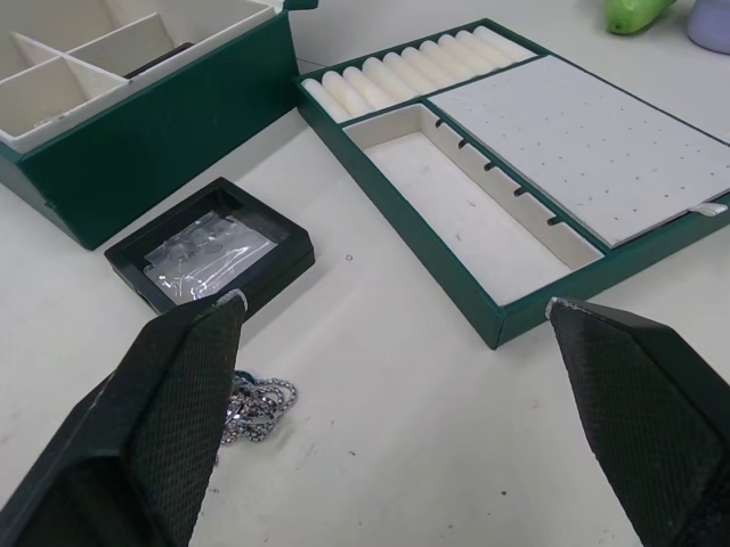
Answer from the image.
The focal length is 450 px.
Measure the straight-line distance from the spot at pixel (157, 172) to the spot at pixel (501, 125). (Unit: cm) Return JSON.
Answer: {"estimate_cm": 18.7}
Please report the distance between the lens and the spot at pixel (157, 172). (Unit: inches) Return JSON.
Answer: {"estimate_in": 9.5}
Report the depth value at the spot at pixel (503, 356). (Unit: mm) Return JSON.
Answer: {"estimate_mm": 173}
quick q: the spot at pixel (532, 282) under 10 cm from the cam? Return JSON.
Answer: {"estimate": false}
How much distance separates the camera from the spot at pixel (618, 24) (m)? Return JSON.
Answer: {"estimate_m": 0.325}
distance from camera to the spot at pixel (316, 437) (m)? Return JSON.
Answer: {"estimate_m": 0.158}
